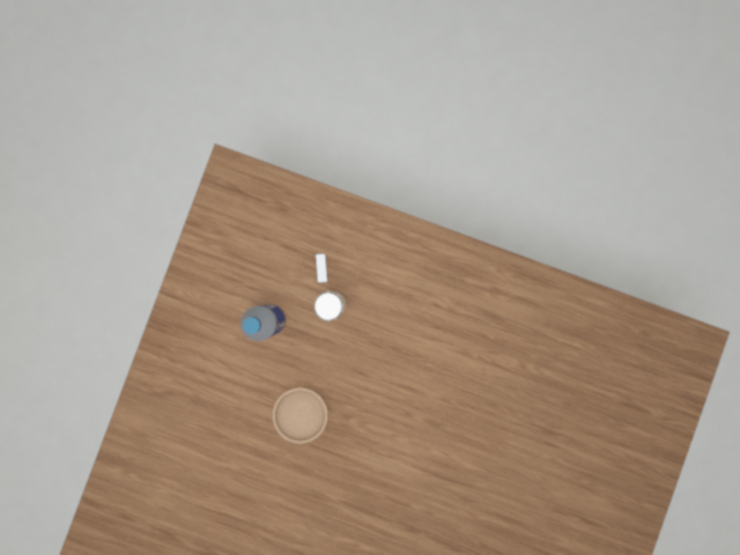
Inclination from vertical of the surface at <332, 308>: 89 degrees
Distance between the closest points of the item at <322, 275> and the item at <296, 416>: 0.222 meters
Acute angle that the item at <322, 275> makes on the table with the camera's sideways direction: 85 degrees
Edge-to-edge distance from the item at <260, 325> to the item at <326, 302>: 0.079 meters
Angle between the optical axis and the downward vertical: 1 degree
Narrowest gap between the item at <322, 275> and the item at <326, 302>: 0.024 meters
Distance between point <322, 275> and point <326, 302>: 0.123 meters
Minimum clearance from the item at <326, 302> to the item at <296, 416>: 0.155 meters
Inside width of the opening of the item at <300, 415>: 0.104 meters
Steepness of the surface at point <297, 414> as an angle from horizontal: 2 degrees
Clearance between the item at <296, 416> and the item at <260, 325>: 0.117 meters
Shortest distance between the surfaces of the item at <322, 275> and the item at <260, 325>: 0.099 meters
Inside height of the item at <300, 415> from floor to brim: 0.030 meters
